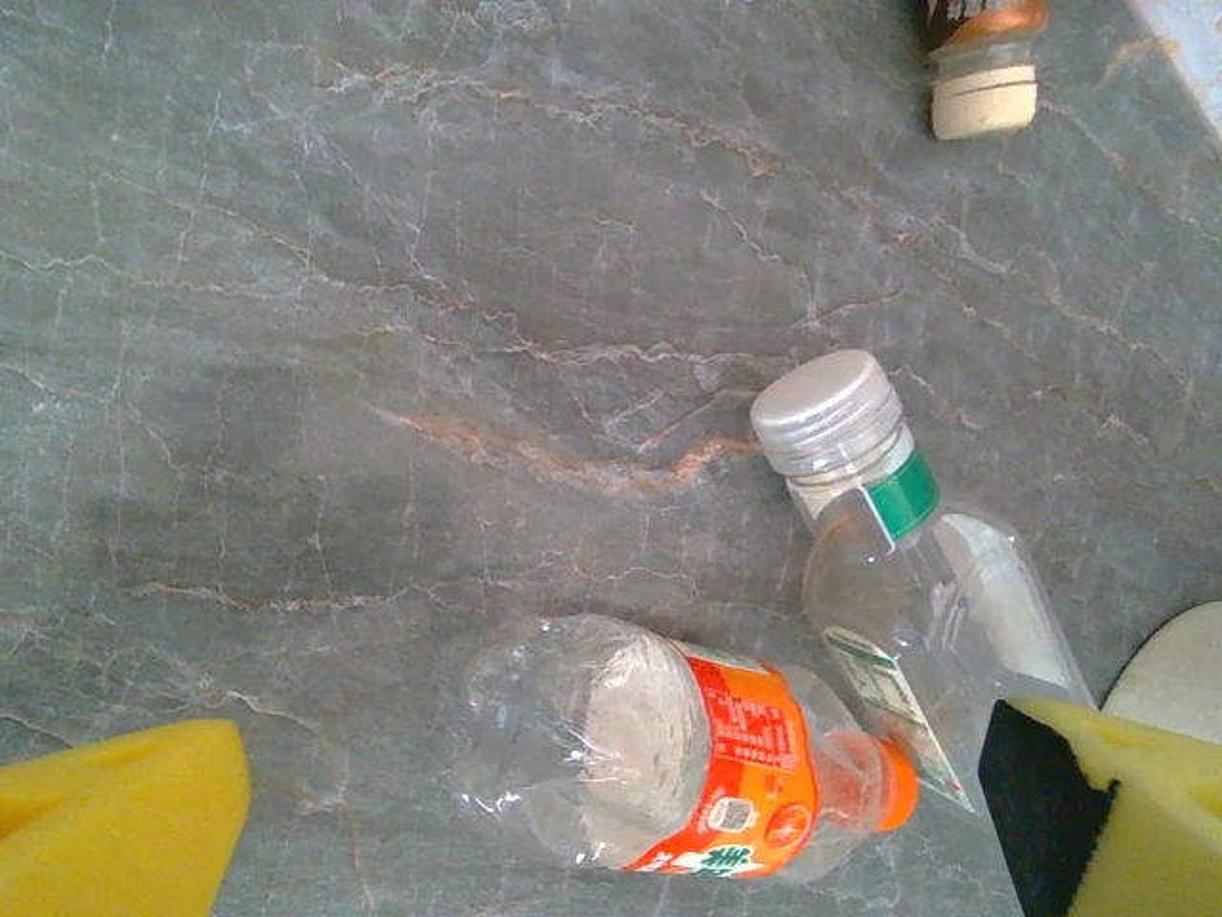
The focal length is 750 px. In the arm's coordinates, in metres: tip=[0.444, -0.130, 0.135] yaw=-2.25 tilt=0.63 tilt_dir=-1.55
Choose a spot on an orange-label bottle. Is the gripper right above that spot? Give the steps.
Orange-label bottle: at (753, 822)
Spot straight below the gripper: (398, 570)
Offset right in the picture ≈ 0.072 m
Offset up in the picture ≈ -0.061 m
Picture right, in the arm's axes = (cos(yaw), sin(yaw)) = (cos(-2.25), sin(-2.25)) = (-0.628, -0.778)
Picture up, in the arm's axes = (-sin(yaw), cos(yaw)) = (0.778, -0.628)
Move = offset right × picture right + offset up × picture up = 0.072 × (-0.628, -0.778) + (-0.061) × (0.778, -0.628) = (-0.093, -0.018) m
Goal = tip + move = (0.444, -0.130) + (-0.093, -0.018) = (0.351, -0.148) m
Length of the move = √((-0.093)² + (-0.018)²) = 0.095 m
Lined up (within 0.02 m)? 0.095 ≥ 0.02, so no
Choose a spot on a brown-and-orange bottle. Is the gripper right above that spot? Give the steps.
Brown-and-orange bottle: at (982, 39)
Spot straight below the gripper: (398, 570)
Offset right in the picture ≈ 0.188 m
Offset up in the picture ≈ 0.161 m
Picture right, in the arm's axes = (cos(yaw), sin(yaw)) = (cos(-2.25), sin(-2.25)) = (-0.628, -0.778)
Picture up, in the arm's axes = (-sin(yaw), cos(yaw)) = (0.778, -0.628)
Move = offset right × picture right + offset up × picture up = 0.188 × (-0.628, -0.778) + 0.161 × (0.778, -0.628) = (0.007, -0.247) m
Goal = tip + move = (0.444, -0.130) + (0.007, -0.247) = (0.451, -0.377) m
Length of the move = √(0.007² + (-0.247)²) = 0.247 m
Lined up (within 0.02 m)? 0.247 ≥ 0.02, so no
